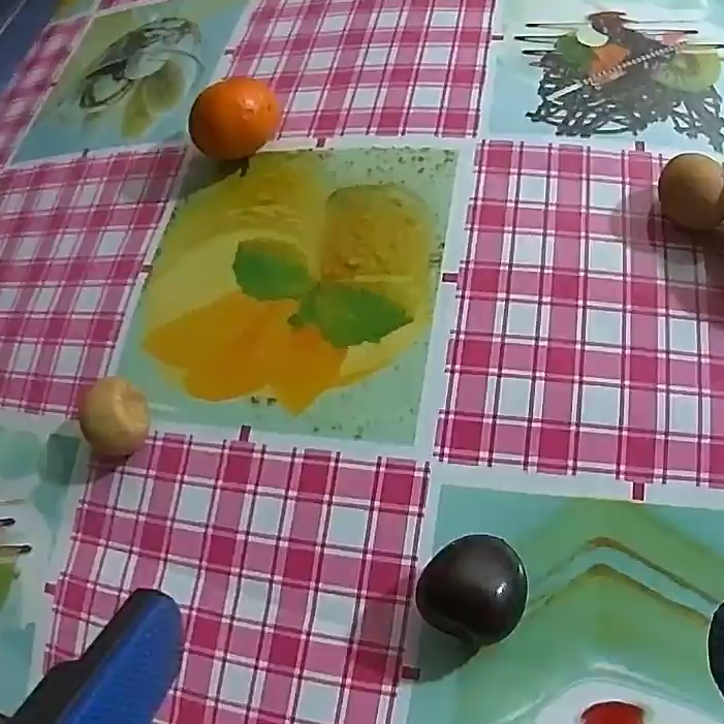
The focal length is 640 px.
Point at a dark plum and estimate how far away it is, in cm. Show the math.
Pixel: (471, 591)
Edges: (449, 637), (501, 538)
Size in pixels = sqrt((501 - 449)^2 + (637 - 538)^2) = 112 px
True size: about 2.9 cm
Distance = focal length * true size / size in pixels = 640 * 2.9 / 112 = 16.6 cm
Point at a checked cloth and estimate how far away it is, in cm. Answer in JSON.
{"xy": [325, 116], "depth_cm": 23.7}
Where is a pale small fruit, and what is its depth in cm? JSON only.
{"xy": [114, 414], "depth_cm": 18.4}
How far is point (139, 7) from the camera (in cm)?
28.5
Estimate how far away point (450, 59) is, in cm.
23.9
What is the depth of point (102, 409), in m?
0.183
